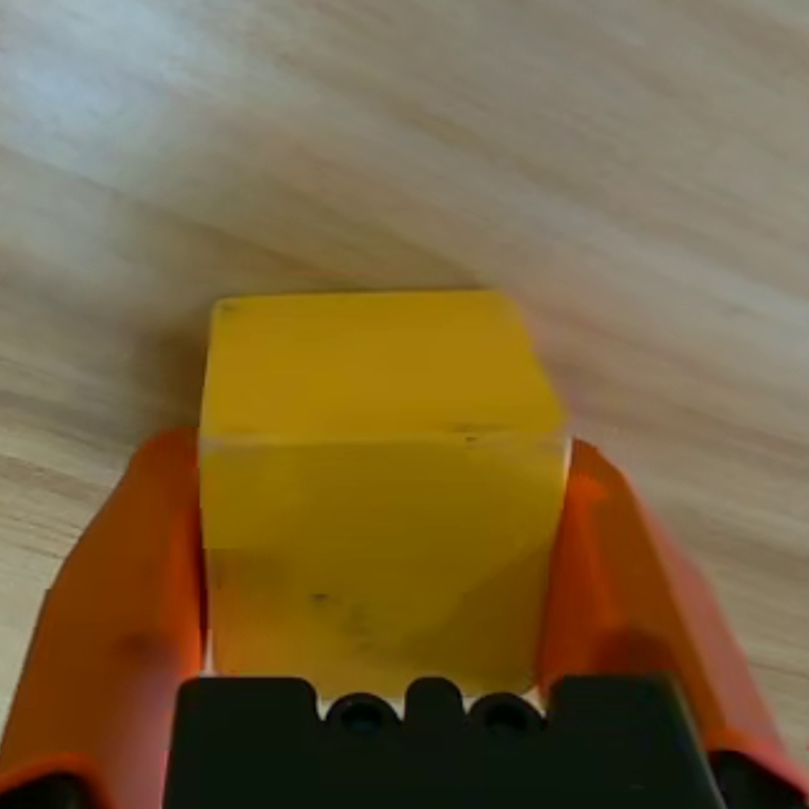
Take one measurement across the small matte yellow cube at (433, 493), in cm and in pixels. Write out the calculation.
Real span ≈ 4.1 cm
Endpoints: (204, 499), (562, 491)
Span in pixels = √((562 − 204)² + (499 − 491)²) = 358 px
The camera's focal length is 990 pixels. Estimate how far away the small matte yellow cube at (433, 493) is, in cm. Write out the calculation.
Depth = focal length × real span / span in pixels = 990 × 4.1 / 358 = 11.3 cm
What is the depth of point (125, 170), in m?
0.128
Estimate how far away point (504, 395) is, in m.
0.116
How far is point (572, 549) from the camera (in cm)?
11.3
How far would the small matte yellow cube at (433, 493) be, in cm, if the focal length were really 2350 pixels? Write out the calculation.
Depth = focal length × real span / span in pixels = 2350 × 4.1 / 358 = 26.9 cm
